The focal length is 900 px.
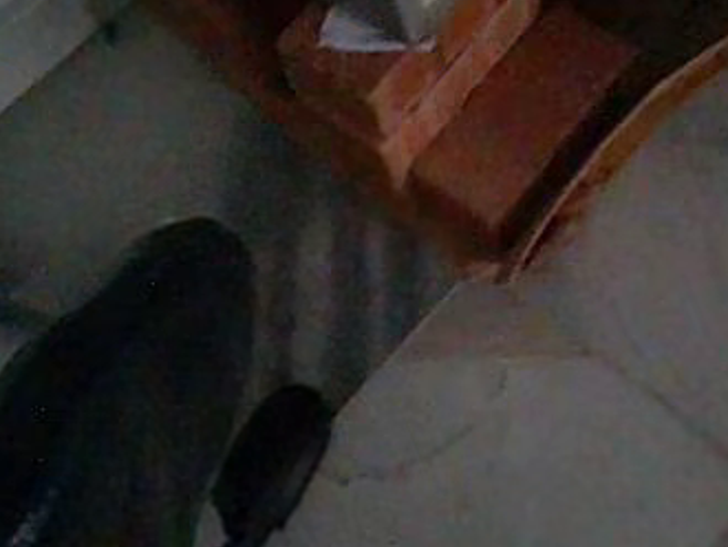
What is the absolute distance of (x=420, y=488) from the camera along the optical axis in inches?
27.44

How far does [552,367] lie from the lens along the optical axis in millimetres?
704

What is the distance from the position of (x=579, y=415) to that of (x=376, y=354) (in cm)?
17.3

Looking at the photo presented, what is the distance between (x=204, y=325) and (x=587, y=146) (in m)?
0.635

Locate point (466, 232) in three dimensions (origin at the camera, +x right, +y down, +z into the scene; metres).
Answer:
(0.085, -0.034, 0.728)

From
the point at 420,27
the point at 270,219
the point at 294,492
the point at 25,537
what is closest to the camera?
the point at 25,537

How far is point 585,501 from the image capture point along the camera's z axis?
0.663 m

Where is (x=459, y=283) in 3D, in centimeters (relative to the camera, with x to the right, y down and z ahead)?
(8.2, 0.8, 74.8)

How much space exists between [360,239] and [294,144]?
120 millimetres

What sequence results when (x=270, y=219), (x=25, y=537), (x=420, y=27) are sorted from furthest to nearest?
(x=270, y=219) → (x=420, y=27) → (x=25, y=537)

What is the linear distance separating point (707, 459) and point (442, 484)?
20.0 cm

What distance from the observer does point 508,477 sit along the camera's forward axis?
2.243ft

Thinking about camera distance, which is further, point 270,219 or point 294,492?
point 270,219

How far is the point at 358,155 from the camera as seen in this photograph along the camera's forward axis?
2.372 feet

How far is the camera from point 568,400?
27.26 inches

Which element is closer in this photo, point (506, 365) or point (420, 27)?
point (420, 27)

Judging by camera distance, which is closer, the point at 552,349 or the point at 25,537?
the point at 25,537

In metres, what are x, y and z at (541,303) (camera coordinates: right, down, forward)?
(0.146, 0.024, 0.725)

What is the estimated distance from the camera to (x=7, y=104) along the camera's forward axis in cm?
92.6

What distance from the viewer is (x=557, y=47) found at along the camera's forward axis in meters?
0.718

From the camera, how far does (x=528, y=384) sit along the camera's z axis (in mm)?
704

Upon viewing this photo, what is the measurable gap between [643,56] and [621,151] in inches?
3.20

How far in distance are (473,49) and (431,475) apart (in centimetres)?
32.9
